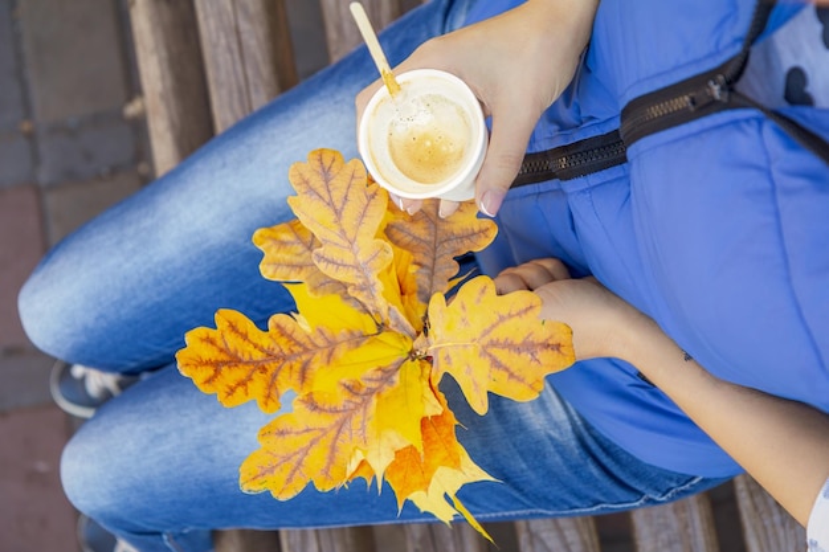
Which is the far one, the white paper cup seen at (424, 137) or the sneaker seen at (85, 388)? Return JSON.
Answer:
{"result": "sneaker"}
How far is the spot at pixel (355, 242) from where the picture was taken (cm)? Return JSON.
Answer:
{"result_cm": 76.7}
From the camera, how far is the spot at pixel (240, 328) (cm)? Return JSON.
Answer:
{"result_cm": 75.1}
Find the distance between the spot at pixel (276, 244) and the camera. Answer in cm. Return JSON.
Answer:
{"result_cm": 79.0}
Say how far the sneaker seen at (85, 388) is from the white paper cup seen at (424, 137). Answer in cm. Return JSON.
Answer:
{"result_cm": 63.0}
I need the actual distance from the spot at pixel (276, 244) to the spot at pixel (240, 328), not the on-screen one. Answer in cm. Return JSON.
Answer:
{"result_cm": 6.7}
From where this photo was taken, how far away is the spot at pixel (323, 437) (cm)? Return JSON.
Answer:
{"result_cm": 75.7}
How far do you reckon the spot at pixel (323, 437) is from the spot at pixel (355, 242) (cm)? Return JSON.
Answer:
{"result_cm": 11.9}
